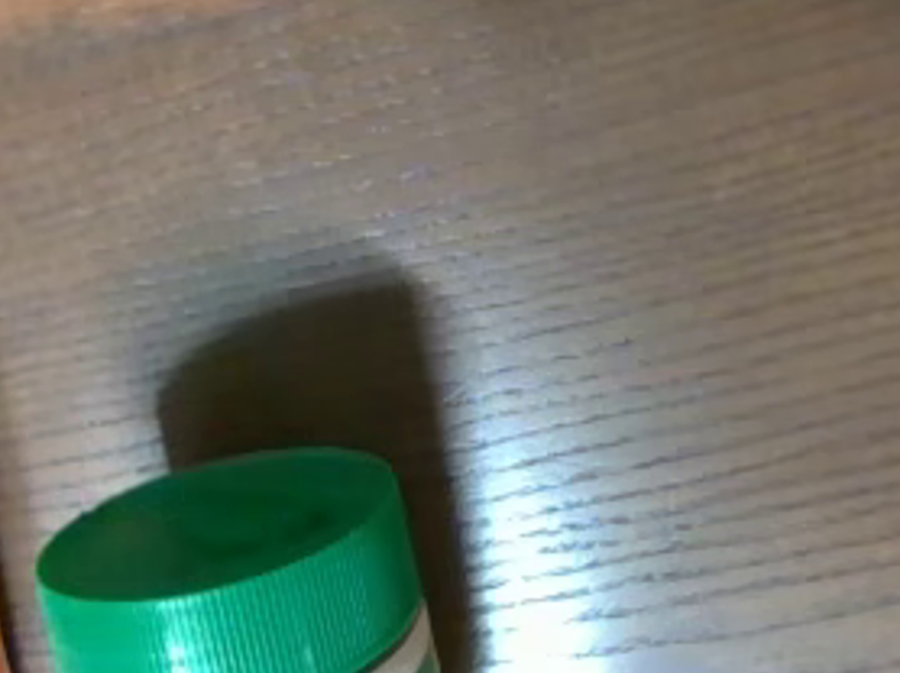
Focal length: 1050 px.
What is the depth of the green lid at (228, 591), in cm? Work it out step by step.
Real size ≈ 5.9 cm
Endpoints: (50, 630), (408, 553)
Apparent size = √((408 − 50)² + (630 − 553)²) = 366 px
Distance = focal length × real size / apparent size = 1050 × 5.9 / 366 = 16.9 cm
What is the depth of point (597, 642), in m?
0.226
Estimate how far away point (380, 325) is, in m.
0.217
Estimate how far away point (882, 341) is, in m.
0.210
